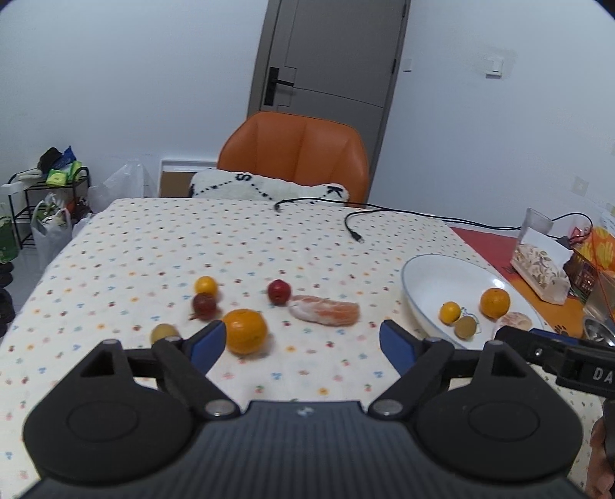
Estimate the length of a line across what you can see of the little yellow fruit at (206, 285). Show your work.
Real size: about 2.4 cm
Edges: (194, 284), (218, 287)
Size in pixels = sqrt((218 - 194)^2 + (287 - 284)^2) = 24 px
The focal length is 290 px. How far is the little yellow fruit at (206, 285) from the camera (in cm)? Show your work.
Distance = focal length * real size / size in pixels = 290 * 2.4 / 24 = 29.0 cm
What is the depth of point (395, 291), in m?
0.346
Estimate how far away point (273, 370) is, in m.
0.218
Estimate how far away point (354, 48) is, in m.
1.398
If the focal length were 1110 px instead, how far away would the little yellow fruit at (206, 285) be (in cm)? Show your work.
Distance = focal length * real size / size in pixels = 1110 * 2.4 / 24 = 111.0 cm
